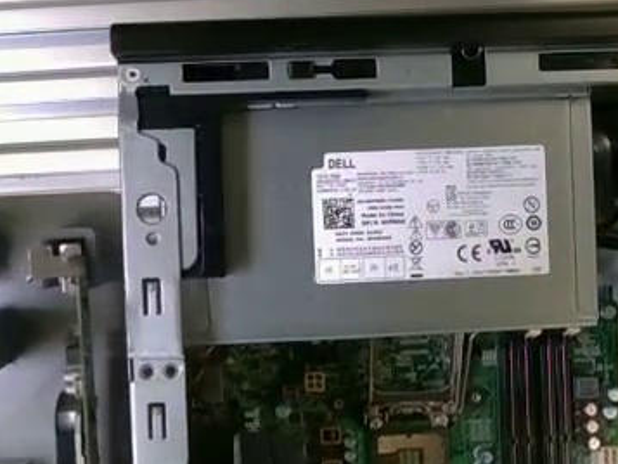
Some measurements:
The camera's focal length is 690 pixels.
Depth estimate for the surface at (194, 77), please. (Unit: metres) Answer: 0.210 metres.
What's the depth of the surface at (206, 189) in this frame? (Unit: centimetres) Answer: 20.8 centimetres.
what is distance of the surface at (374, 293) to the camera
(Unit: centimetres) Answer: 22.8 centimetres.
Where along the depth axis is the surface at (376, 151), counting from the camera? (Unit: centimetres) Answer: 22.9 centimetres.
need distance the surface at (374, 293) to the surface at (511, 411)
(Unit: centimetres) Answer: 19.0 centimetres.
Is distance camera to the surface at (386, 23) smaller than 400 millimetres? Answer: Yes.
